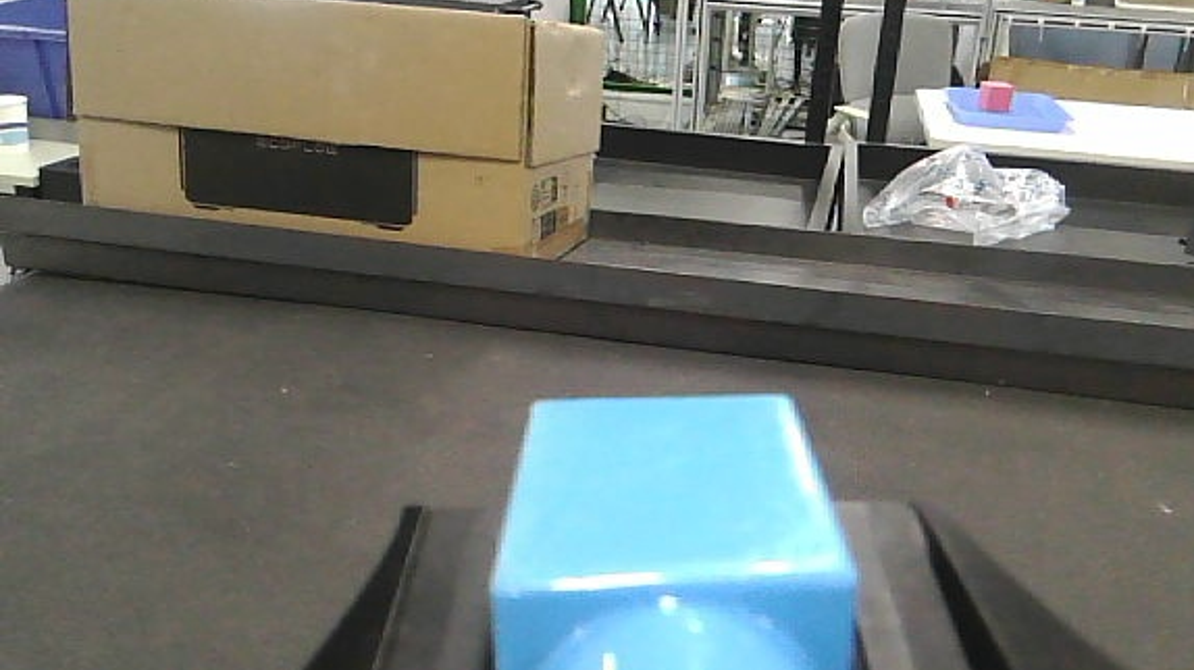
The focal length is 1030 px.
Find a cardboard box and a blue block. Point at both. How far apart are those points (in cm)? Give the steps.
Cardboard box: at (335, 117), depth ≈ 95.6 cm
Blue block: at (672, 589), depth ≈ 8.4 cm
Gap across the image ≈ 36.1 cm
Depth gap = 95.6 - 8.4 = 87.2 cm
Distance = √(gap across the image² + depth gap²) = √(36.1² + 87.2²) = 94.4 cm
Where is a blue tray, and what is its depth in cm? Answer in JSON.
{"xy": [1036, 111], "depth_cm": 208.3}
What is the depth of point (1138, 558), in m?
0.690
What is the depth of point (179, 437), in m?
0.777
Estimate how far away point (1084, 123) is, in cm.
204.6
